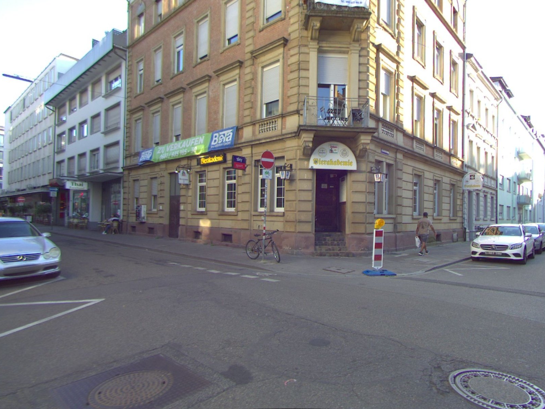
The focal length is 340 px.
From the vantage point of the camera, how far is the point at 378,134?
13357mm

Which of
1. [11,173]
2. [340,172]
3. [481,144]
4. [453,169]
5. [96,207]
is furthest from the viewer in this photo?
[11,173]

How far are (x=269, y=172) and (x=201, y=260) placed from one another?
4543mm

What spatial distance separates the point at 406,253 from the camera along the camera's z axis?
13.1 metres

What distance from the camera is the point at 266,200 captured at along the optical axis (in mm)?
13824

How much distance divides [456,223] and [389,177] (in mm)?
10024

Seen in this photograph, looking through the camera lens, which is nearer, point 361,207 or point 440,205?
point 361,207

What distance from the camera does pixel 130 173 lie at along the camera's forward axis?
23371 millimetres

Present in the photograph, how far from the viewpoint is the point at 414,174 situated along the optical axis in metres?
16.8

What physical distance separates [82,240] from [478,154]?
92.1 ft

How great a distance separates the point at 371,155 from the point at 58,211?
37216 mm

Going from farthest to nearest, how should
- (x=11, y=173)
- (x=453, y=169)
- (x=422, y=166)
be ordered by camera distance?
(x=11, y=173), (x=453, y=169), (x=422, y=166)

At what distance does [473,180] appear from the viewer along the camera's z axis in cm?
2087

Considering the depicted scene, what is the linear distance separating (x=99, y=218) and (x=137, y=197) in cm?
913

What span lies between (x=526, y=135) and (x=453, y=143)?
3214cm

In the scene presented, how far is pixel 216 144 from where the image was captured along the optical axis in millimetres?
15923

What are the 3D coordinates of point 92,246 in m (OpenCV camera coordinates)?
(-7.91, 1.80, 15.33)

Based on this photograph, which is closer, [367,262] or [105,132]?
[367,262]

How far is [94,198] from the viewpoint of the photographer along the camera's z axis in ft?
95.6

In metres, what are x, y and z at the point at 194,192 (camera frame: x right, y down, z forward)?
(-4.10, -0.61, 18.01)

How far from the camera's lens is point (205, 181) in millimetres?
16951

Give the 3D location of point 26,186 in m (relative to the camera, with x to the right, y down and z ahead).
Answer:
(-30.10, -2.13, 43.09)
